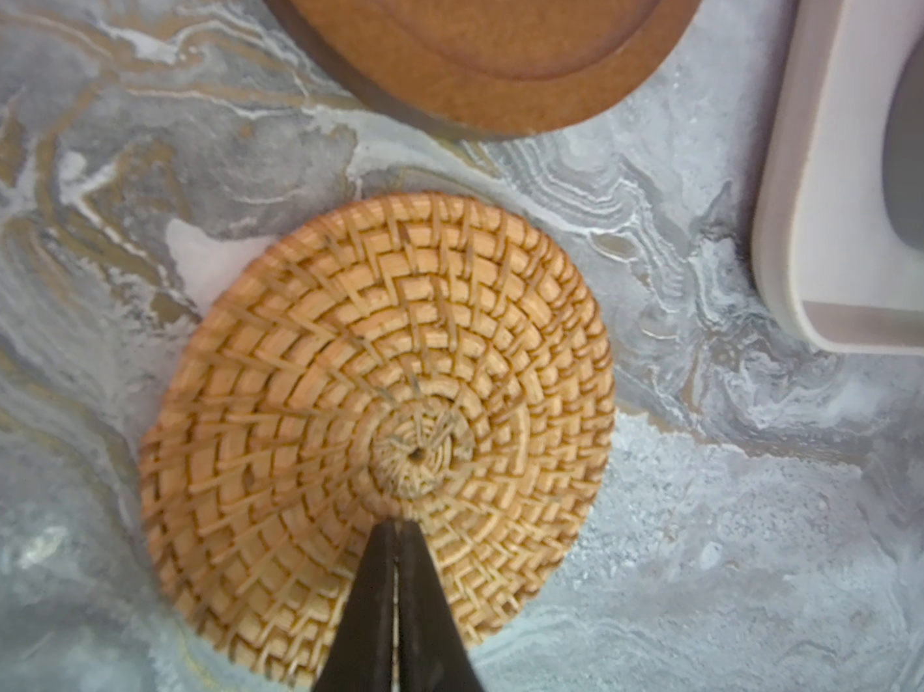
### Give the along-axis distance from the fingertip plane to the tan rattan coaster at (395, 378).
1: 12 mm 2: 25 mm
1

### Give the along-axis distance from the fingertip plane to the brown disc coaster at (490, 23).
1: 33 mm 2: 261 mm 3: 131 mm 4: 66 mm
1

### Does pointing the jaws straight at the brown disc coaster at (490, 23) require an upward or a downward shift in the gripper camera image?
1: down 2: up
2

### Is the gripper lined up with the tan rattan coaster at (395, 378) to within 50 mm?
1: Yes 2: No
1

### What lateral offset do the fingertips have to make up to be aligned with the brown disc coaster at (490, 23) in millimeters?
Right by 19 mm

